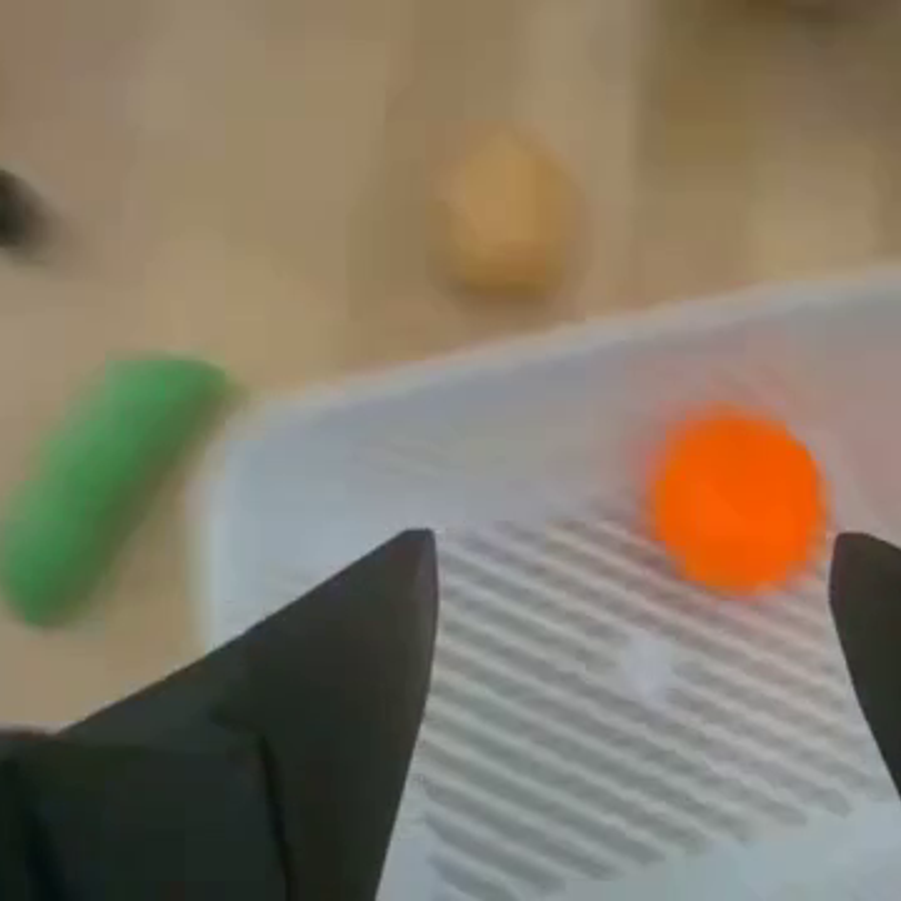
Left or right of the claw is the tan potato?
left
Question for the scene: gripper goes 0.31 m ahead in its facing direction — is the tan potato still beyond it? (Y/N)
N
